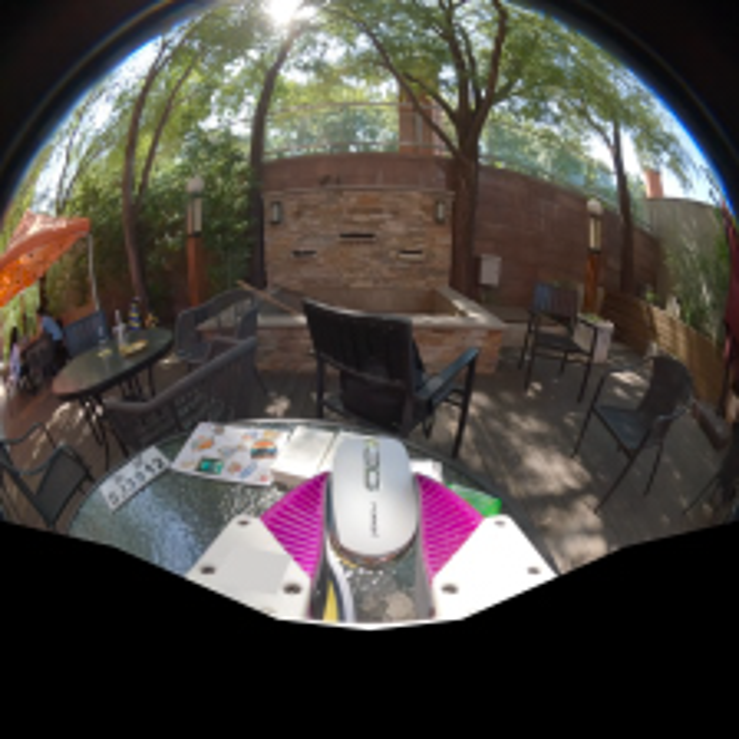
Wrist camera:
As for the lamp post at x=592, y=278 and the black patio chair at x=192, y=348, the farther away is the lamp post.
